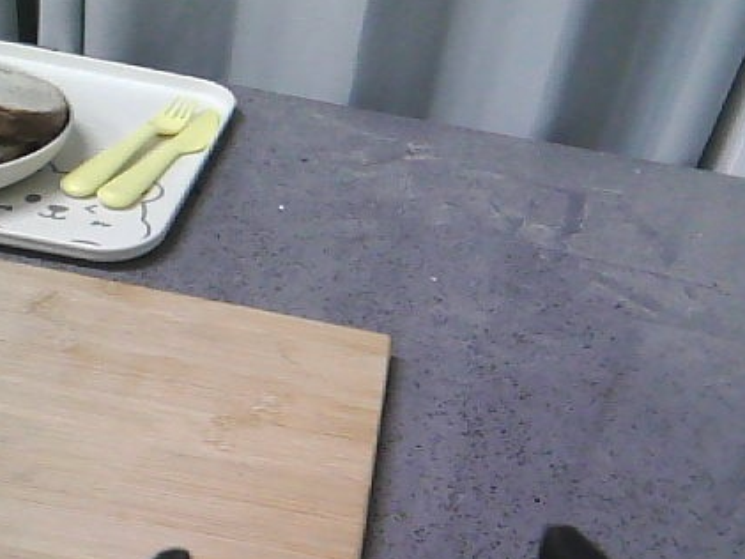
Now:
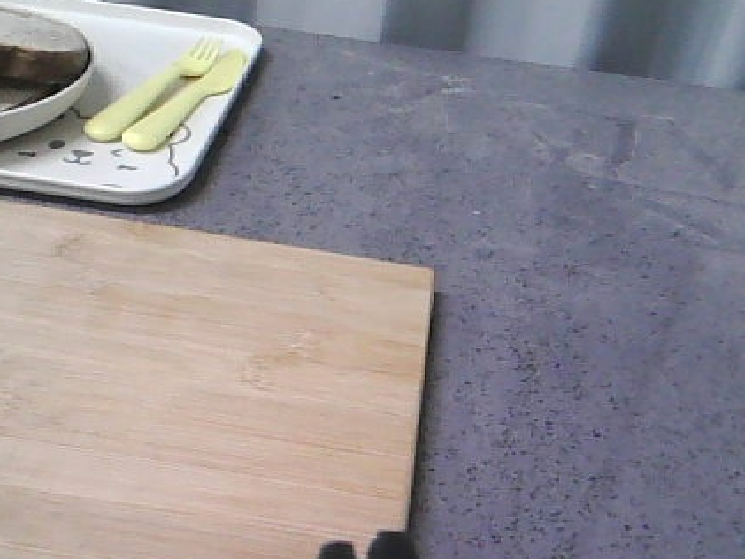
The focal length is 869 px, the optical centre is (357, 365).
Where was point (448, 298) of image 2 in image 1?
[404, 362]
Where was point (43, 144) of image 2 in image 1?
[20, 197]
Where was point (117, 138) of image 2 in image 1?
[92, 195]
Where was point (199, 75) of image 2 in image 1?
[173, 133]
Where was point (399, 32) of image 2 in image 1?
[367, 96]
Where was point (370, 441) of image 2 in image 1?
[325, 503]
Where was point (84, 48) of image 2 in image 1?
[63, 107]
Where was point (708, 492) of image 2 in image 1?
[637, 558]
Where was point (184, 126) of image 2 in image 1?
[158, 184]
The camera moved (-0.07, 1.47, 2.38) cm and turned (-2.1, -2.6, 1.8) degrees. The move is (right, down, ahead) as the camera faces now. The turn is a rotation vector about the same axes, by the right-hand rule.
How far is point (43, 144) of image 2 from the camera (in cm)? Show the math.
Match in image 1: (20, 197)
Lens distortion: small
Corrected for the turn = (20, 197) rotated by (2.1, 2.6, -1.8) degrees = (57, 177)
Shift in y = 177 - 144 = 33 px
Pixels from centre = 177 - 365 = -188 px
Depth = (focal length * move down - pixels from centre * move ahead) / shift = (869 * 1.47 - (-188) * 2.38) / 33 = (1277.43 - (-447.44)) / 33 = 1724.87 / 33 = 52.3 cm
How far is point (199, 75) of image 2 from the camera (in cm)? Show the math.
Match in image 1: (173, 133)
Lens distortion: small
Corrected for the turn = (173, 133) rotated by (2.1, 2.6, -1.8) degrees = (204, 106)
Shift in y = 106 - 75 = 31 px
Pixels from centre = 106 - 365 = -259 px
Depth = (focal length * move down - pixels from centre * move ahead) / shift = (869 * 1.47 - (-259) * 2.38) / 31 = (1277.43 - (-616.42)) / 31 = 1893.85 / 31 = 61.1 cm
